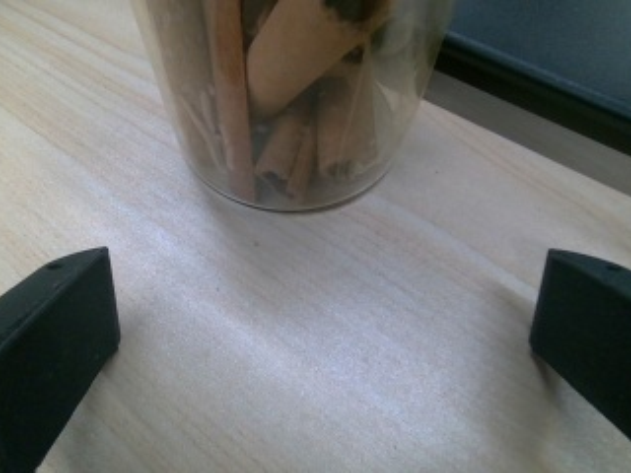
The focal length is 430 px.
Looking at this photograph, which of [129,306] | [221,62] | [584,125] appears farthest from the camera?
[584,125]

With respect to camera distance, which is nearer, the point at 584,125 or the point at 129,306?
the point at 129,306

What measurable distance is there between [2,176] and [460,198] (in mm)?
124

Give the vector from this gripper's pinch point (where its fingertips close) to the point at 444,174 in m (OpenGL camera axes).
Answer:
(0.034, 0.023, -0.007)

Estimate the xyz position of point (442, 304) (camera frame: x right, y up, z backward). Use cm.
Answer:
(2.9, -1.6, -10.2)

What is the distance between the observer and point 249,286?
0.101 metres

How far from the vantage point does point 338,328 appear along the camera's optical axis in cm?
9.8

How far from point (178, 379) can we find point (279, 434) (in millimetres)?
24

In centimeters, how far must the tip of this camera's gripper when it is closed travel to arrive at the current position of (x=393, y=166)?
3.4

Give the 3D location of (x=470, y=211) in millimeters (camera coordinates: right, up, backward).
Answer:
(40, 6, -115)

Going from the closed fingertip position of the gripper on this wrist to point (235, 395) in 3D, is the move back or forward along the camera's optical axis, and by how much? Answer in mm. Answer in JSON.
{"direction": "back", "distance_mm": 23}

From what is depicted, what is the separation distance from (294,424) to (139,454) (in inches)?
1.25

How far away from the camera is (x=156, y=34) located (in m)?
0.078

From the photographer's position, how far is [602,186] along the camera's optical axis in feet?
0.397

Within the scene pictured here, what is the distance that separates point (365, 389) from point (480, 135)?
3.14 inches

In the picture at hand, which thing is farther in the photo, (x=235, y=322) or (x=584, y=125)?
(x=584, y=125)

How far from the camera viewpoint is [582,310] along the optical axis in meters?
0.076

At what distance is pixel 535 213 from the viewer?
116 millimetres

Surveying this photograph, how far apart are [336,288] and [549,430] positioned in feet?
0.172

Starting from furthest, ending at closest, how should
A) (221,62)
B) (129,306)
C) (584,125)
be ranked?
1. (584,125)
2. (129,306)
3. (221,62)

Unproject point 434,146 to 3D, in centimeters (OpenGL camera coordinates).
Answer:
(3.3, 2.5, -12.4)

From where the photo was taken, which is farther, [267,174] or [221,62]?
[267,174]

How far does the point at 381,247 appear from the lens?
0.108 m

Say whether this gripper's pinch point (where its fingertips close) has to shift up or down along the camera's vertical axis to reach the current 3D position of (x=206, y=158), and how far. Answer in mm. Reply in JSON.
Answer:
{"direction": "up", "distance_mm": 25}

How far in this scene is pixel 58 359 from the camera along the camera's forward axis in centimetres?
6.3

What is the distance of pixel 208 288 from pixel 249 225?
0.063 ft

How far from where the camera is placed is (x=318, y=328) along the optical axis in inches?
3.85
